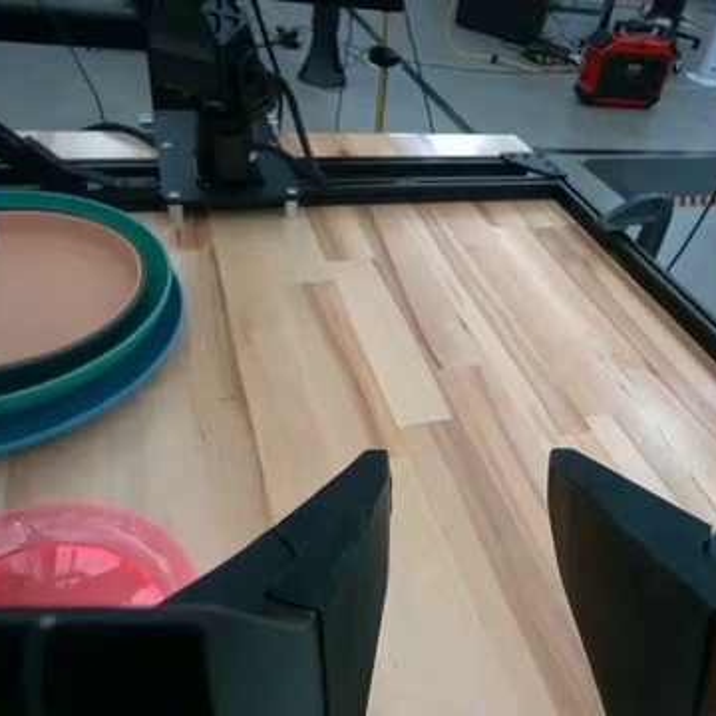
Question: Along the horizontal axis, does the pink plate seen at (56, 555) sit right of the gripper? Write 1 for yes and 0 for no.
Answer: 0

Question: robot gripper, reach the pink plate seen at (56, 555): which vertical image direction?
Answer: Down.

